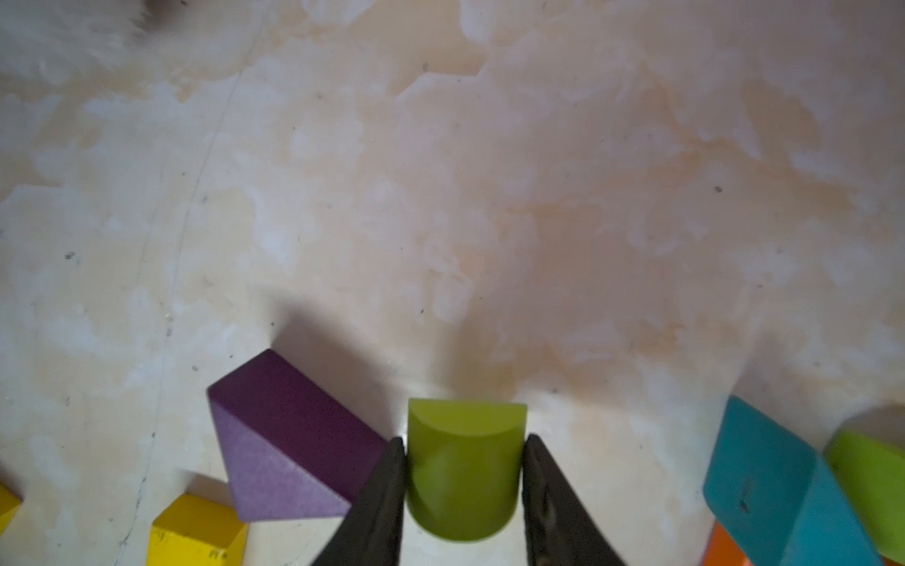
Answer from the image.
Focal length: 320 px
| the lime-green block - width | 1.2 inches. |
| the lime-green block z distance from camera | 3.4 inches. |
